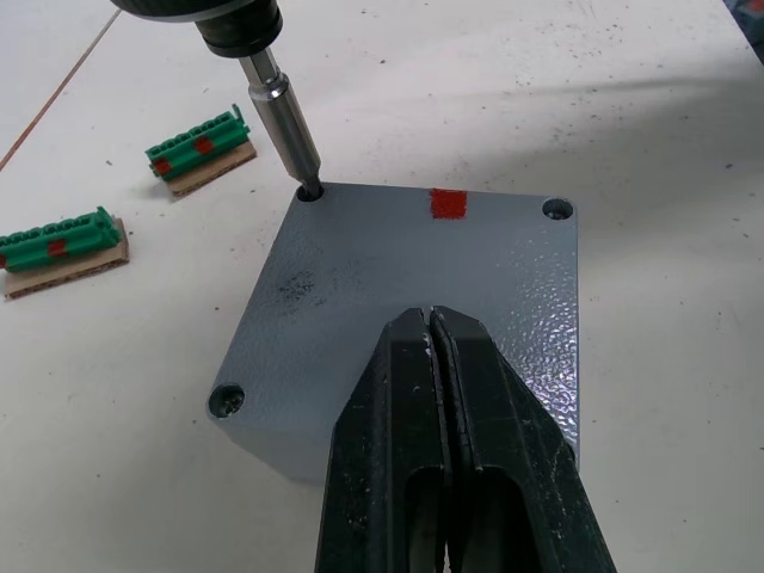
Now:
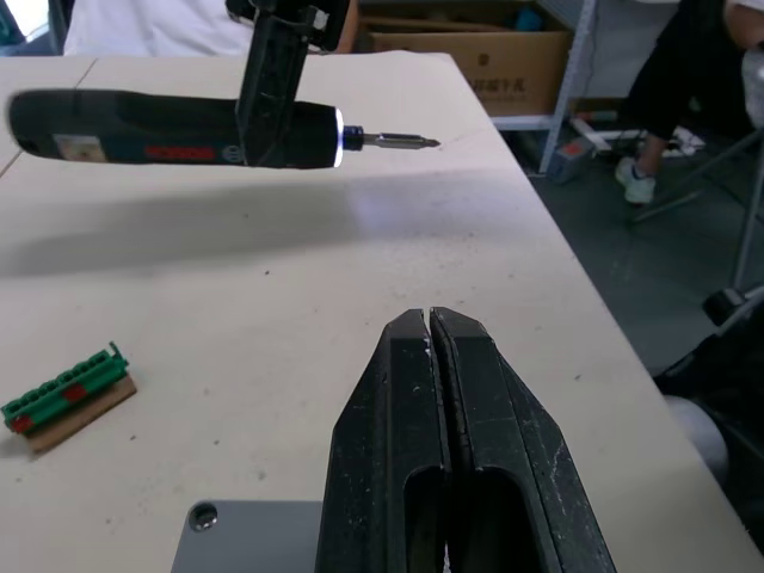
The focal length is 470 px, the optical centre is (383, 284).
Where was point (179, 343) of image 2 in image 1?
hidden
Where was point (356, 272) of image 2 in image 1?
[476, 61]
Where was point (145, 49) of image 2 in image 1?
out of view
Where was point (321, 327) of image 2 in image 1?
[436, 109]
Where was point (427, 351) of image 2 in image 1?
on the gripper
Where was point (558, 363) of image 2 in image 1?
[706, 152]
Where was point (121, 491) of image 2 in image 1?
[243, 229]
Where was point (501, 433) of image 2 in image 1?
on the gripper
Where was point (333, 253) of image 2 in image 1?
[453, 43]
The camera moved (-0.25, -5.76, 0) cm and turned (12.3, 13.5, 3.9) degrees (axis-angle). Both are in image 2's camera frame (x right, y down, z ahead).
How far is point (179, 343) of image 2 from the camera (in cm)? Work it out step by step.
Match in image 1: hidden, so can't triangulate
Depth ~ 23.3 cm
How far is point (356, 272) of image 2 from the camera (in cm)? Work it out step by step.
Match in image 1: (476, 61)
Lens distortion: small
With the camera's turn undone = (476, 61) rotated by (-12.3, -13.5, -3.9) degrees = (350, 176)
Parallax in y = 176 - 272 = -96 px
Pixels from centre = 176 - 284 = -108 px
Depth = (focal length * move down - pixels from centre * move ahead) / parallax = (470 * (-5.76) - (-108) * 0) / (-96) = (-2707.2 - 0) / (-96) = -2707.2 / (-96) = 28.2 cm
